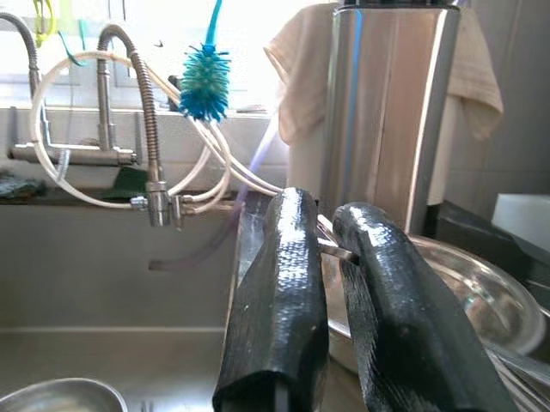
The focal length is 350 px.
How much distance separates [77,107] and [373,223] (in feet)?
1.887

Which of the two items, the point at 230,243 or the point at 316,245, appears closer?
the point at 316,245

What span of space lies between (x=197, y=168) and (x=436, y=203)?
0.344 meters

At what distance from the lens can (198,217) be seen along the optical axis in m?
0.512

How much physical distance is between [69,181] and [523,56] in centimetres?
73.1

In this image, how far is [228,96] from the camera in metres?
0.398

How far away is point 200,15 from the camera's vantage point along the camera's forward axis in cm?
54.9

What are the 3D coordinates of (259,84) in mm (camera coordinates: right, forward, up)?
(-24, 564, 186)

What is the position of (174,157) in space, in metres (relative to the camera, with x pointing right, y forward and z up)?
(-0.159, 0.542, 0.064)

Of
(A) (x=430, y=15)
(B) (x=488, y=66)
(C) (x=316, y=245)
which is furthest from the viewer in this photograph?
(B) (x=488, y=66)

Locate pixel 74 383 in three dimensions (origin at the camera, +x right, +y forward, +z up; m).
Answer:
(-0.255, 0.433, -0.237)

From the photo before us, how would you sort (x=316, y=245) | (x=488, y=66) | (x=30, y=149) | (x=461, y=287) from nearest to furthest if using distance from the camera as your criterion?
(x=316, y=245) < (x=461, y=287) < (x=488, y=66) < (x=30, y=149)

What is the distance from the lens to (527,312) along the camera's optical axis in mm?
178

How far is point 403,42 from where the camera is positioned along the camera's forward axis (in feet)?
0.969

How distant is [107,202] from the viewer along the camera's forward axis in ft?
1.603

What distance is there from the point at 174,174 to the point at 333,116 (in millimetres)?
308

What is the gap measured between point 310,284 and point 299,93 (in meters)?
0.369

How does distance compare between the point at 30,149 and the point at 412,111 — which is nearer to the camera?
the point at 412,111

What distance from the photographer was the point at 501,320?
7.45 inches

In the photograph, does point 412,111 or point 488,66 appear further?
point 488,66

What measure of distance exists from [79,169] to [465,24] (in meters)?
0.553

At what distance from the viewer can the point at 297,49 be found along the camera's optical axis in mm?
402

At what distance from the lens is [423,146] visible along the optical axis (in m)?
0.316
